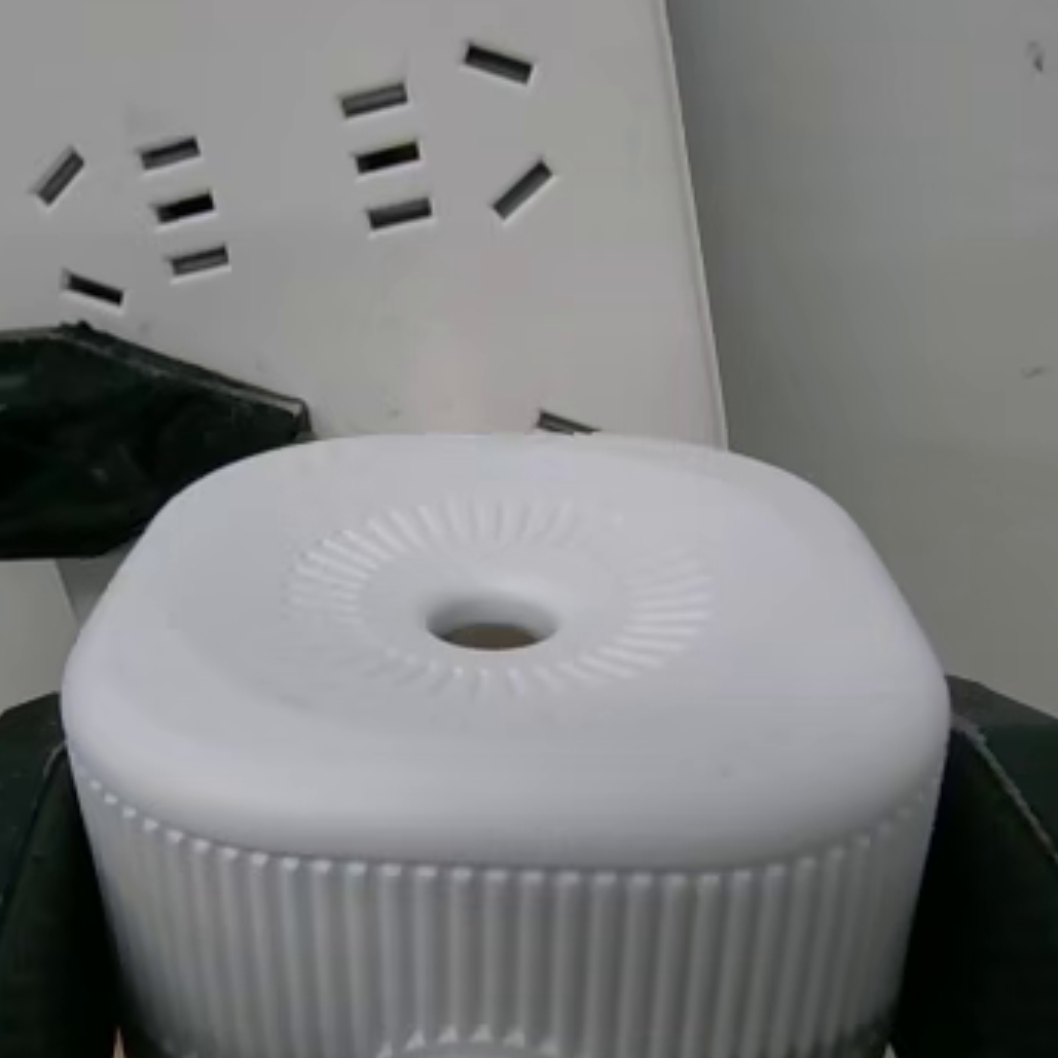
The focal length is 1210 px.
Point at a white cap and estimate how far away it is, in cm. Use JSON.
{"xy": [510, 763], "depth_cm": 6.6}
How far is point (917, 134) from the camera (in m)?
0.17
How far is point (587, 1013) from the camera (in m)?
0.07
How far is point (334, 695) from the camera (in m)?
0.07
